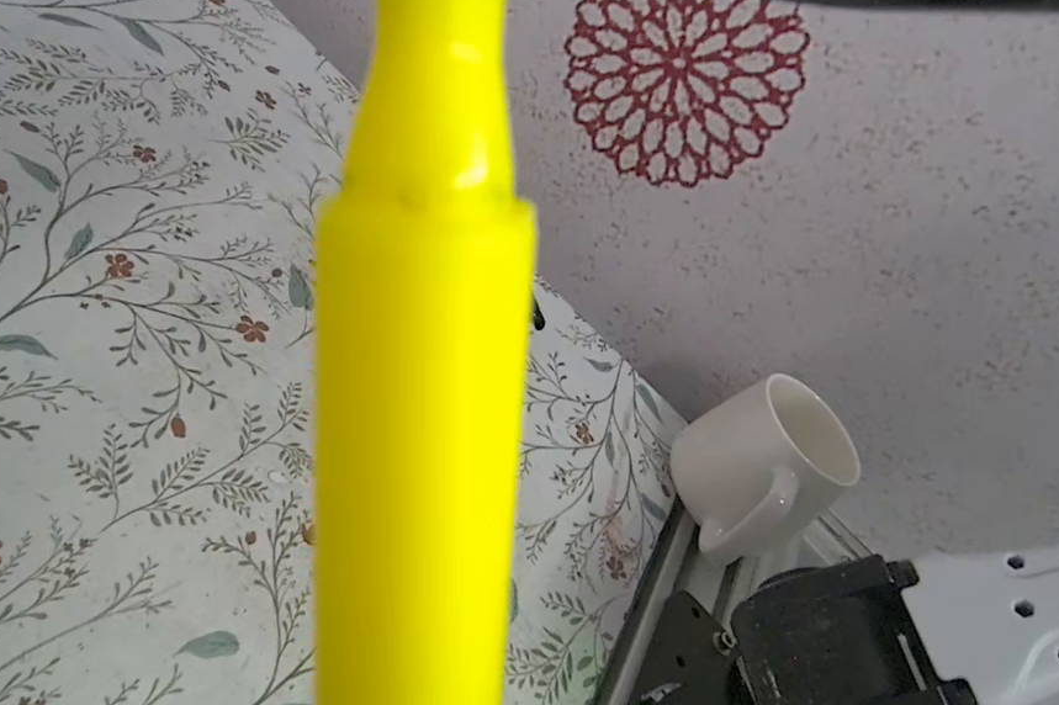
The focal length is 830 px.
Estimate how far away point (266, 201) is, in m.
0.527
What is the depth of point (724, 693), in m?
0.383
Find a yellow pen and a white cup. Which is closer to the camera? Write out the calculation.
Yellow pen: pixel (416, 441), depth ~ 5.6 cm
White cup: pixel (766, 460), depth ~ 51.1 cm
Comparison: 5.6 < 51.1
Closer: yellow pen
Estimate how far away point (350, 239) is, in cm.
5.5
